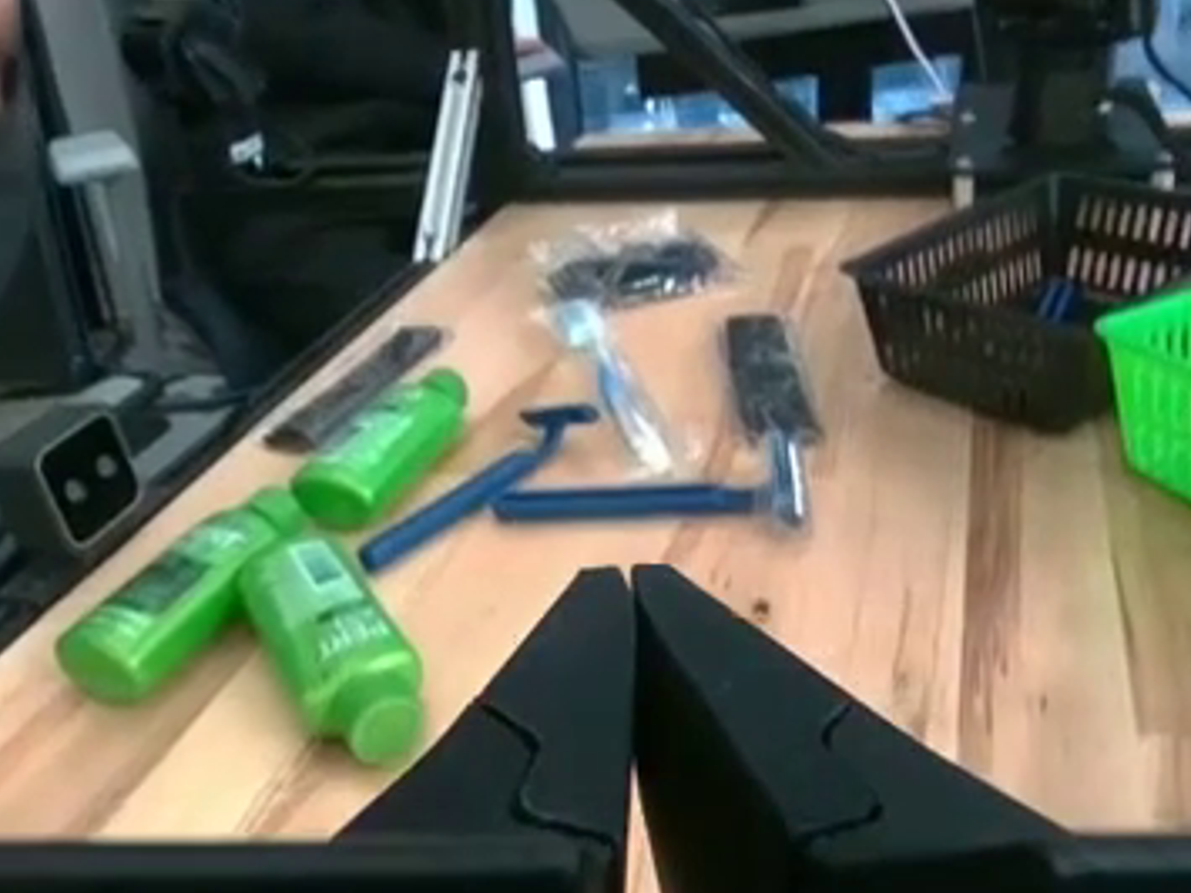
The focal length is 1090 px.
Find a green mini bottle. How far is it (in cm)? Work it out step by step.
Pixel: (156, 622)
Edges: (77, 687), (298, 507)
Span in pixels = √((298 - 77)² + (687 - 507)²) = 285 px
Physical span ≈ 9.7 cm
Depth = focal length · physical span / span in pixels = 1090 · 9.7 / 285 = 37.1 cm
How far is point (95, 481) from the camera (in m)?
0.417
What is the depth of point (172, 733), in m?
0.330
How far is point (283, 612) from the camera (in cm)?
33.7
